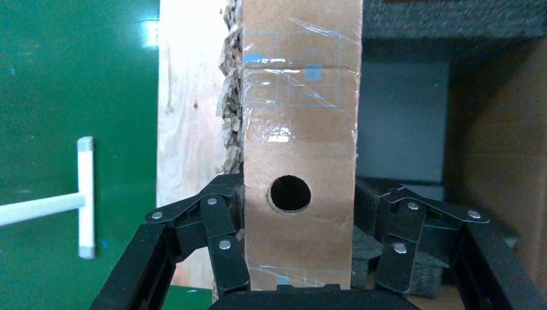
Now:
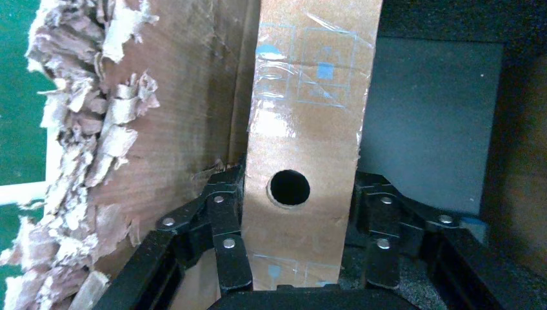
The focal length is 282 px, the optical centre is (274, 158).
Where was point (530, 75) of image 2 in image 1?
[467, 84]
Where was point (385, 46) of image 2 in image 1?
[368, 68]
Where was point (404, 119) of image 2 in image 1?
[385, 118]
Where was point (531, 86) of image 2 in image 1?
[468, 92]
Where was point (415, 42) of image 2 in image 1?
[389, 64]
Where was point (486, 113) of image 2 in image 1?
[441, 111]
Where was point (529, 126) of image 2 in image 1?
[469, 118]
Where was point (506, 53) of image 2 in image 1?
[451, 70]
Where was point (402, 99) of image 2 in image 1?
[382, 104]
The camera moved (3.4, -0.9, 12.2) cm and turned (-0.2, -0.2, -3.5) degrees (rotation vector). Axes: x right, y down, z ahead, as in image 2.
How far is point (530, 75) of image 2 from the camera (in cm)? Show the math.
Same point in image 1: (467, 84)
Lens distortion: small
With the camera's turn undone = (467, 84) rotated by (0.2, 0.2, 3.5) degrees = (473, 95)
Parallax in x = 473 - 530 = -57 px
Pixels from centre = 473 - 274 = 199 px
Depth = (focal length * move right - pixels from centre * move ahead) / parallax = (282 * 3.4 - 199 * 12.2) / (-57) = (958.8 - 2427.8) / (-57) = -1469 / (-57) = 25.8 cm
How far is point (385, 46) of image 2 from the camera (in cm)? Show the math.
Same point in image 1: (368, 68)
Lens distortion: small
With the camera's turn undone = (368, 68) rotated by (0.2, 0.2, 3.5) degrees = (375, 73)
Parallax in y = 73 - 46 = 27 px
Pixels from centre = 73 - 158 = -85 px
Depth = (focal length * move down - pixels from centre * move ahead) / parallax = (282 * (-0.9) - (-85) * 12.2) / 27 = (-253.8 - (-1037)) / 27 = 783.2 / 27 = 29.0 cm
